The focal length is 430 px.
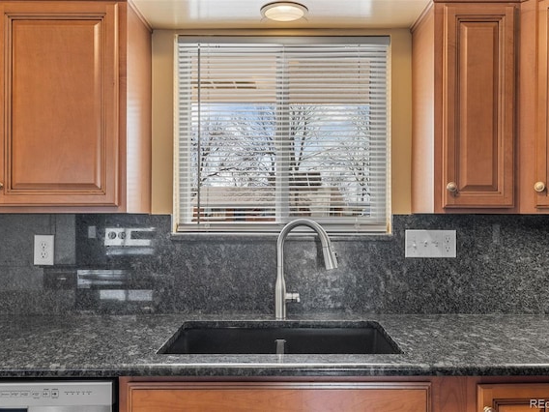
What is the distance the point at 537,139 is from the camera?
1480 millimetres

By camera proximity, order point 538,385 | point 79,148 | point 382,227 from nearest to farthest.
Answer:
point 538,385 < point 79,148 < point 382,227

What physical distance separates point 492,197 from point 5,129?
5.58ft

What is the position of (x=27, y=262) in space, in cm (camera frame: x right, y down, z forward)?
(-101, 23, 180)

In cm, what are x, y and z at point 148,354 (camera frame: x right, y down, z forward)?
(-36, 43, 125)

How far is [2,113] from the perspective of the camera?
58.8 inches

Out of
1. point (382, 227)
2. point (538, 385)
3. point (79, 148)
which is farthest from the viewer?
point (382, 227)

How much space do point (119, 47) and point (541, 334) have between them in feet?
5.71

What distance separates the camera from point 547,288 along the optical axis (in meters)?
1.76

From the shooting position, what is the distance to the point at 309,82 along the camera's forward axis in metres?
1.86

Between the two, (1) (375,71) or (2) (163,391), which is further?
(1) (375,71)

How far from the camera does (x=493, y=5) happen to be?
4.98 ft

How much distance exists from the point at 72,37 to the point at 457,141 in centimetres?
138

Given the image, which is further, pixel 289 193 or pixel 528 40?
pixel 289 193

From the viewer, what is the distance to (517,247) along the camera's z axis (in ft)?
5.79

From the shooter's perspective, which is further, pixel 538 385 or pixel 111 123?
pixel 111 123

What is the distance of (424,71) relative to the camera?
165 centimetres

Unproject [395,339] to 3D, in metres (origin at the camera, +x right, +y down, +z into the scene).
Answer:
(0.39, 0.43, 1.39)

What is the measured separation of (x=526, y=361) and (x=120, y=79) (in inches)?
60.1

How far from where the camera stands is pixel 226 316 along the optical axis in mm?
1758

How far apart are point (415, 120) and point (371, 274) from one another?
25.9 inches

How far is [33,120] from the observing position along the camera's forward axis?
1492 millimetres

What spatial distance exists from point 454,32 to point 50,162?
1471mm
